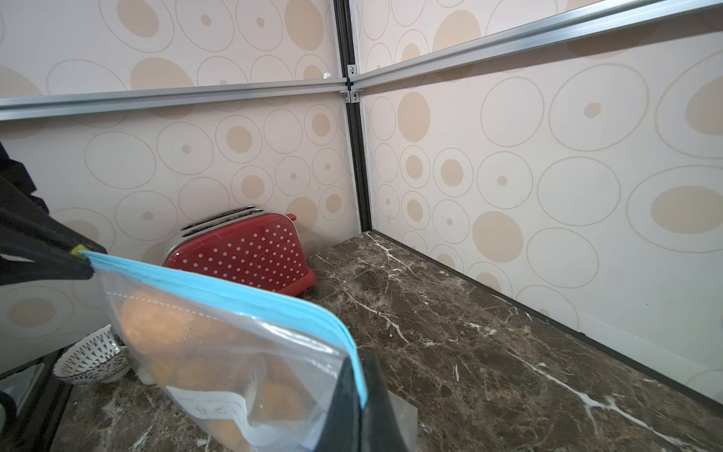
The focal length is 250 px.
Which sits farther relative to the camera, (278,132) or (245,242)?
(278,132)

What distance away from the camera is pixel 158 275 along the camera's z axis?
0.444 ft

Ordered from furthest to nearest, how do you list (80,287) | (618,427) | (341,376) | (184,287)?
(80,287) → (618,427) → (184,287) → (341,376)

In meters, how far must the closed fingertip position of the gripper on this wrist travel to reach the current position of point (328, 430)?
0.03

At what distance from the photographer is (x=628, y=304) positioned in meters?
0.38

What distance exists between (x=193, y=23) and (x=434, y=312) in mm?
723

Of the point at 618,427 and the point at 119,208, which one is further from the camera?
the point at 119,208

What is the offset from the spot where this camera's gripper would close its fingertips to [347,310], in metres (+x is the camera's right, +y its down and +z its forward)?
(-0.027, 0.115, 0.427)

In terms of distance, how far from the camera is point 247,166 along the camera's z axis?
0.64 meters

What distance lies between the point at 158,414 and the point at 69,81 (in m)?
0.54

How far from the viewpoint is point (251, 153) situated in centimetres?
63.3

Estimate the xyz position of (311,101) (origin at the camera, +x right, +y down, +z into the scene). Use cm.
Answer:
(-13.3, -31.3, 68.9)

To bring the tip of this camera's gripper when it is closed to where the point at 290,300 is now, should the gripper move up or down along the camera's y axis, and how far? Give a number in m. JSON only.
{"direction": "up", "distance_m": 0.023}

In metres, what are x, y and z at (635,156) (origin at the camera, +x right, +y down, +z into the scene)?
(0.361, -0.083, 0.329)

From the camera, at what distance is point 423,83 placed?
1.800 ft

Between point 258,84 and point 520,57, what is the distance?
52.0 centimetres

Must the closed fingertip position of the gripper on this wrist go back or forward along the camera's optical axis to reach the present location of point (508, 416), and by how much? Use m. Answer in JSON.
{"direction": "forward", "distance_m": 0.228}

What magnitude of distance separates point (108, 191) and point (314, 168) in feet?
1.48

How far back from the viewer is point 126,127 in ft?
1.61

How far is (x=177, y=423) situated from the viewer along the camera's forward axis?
1.191ft

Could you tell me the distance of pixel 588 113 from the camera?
13.83 inches

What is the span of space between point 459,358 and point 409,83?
0.53 metres

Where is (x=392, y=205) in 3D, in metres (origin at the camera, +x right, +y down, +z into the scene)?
(0.099, -0.054, 0.764)

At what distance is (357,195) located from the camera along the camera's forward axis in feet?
2.78

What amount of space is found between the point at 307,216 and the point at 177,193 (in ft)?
1.06

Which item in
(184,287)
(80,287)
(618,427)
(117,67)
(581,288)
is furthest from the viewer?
(80,287)
